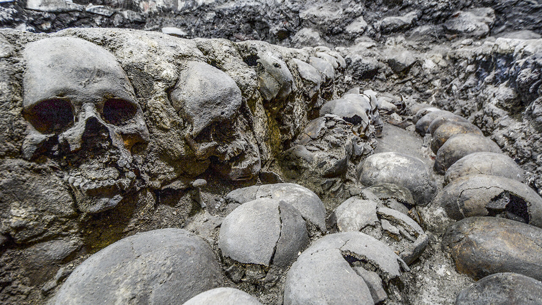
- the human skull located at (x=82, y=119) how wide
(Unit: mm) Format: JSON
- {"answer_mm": 134}
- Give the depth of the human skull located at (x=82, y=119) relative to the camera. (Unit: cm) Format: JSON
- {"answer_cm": 29.0}
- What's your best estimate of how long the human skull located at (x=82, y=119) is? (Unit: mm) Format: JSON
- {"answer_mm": 200}
